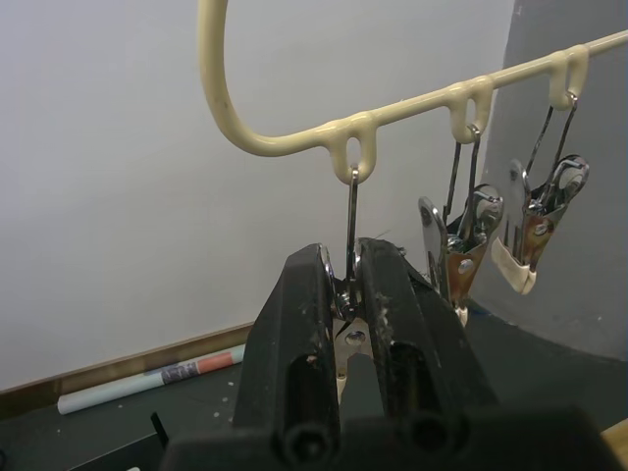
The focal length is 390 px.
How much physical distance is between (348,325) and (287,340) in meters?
0.034

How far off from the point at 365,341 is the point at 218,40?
0.275 feet

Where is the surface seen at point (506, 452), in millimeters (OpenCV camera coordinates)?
(21, 24, 42)

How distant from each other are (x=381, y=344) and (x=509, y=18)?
0.792m

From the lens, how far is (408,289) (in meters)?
0.075

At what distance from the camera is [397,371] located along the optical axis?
0.210 feet

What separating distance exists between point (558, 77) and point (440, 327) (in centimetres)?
15.3

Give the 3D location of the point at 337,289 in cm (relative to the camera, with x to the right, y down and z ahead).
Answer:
(0.6, 1.3, 9.7)

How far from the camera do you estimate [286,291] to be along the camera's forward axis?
0.260 ft

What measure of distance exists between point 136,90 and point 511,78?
1.778 feet

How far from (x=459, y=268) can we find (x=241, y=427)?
13.0 centimetres

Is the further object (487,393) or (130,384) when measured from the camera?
(130,384)

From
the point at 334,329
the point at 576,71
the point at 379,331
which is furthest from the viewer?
the point at 576,71

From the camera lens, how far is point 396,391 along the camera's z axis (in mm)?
64

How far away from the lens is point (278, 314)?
7.3 cm

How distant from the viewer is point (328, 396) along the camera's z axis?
64mm

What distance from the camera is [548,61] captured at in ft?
0.516

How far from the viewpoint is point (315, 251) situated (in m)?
0.096

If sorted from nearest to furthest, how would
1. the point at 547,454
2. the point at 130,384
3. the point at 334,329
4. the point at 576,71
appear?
the point at 547,454
the point at 334,329
the point at 576,71
the point at 130,384

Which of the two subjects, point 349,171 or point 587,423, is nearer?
point 587,423

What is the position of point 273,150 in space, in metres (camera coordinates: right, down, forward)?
(-0.011, -0.023, 0.107)

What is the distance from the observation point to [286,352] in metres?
0.065

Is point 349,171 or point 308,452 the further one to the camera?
point 349,171
